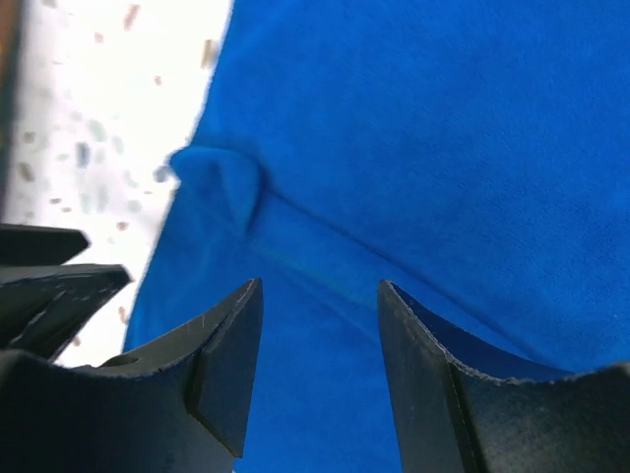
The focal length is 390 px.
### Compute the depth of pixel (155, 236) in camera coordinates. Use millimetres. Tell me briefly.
Measured from the camera, pixel (155, 236) is 302 millimetres away.

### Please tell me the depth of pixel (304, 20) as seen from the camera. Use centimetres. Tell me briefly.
Looking through the camera, pixel (304, 20) is about 22 centimetres away.

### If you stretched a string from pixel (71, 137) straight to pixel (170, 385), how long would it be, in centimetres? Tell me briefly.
The actual distance between pixel (71, 137) and pixel (170, 385) is close to 34 centimetres.

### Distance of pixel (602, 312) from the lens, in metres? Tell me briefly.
The distance between the lens and pixel (602, 312) is 0.18 metres.

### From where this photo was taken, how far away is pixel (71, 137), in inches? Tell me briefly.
The camera is separated from pixel (71, 137) by 13 inches.

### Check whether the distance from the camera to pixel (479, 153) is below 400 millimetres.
yes

